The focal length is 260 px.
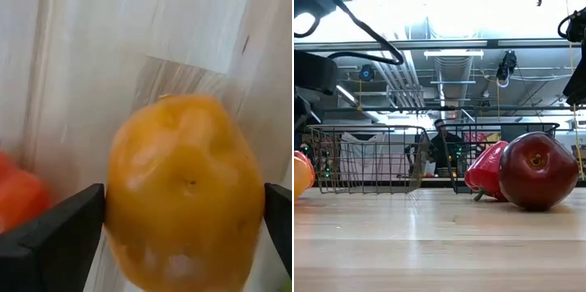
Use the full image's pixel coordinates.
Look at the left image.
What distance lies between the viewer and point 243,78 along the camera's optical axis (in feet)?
0.414

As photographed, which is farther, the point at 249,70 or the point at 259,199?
the point at 249,70

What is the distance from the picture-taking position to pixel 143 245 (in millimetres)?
95

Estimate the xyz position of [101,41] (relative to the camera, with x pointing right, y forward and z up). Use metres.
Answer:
(-0.022, 0.132, 0.052)

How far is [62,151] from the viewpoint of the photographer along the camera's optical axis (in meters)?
0.145

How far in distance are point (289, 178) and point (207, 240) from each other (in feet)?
0.226

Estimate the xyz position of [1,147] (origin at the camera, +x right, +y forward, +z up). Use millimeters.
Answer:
(-80, 149, -1)

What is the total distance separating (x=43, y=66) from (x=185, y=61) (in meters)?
0.073

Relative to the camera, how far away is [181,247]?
9.1cm

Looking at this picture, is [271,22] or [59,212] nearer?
[59,212]

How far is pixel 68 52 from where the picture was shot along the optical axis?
135 mm

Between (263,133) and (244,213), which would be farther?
(263,133)

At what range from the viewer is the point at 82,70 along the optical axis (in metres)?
0.136

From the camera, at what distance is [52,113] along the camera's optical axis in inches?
5.58

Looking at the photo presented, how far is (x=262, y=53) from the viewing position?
4.85 inches

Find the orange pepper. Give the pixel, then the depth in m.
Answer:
(182, 195), 0.090 m

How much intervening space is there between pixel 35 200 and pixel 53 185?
0.110 ft
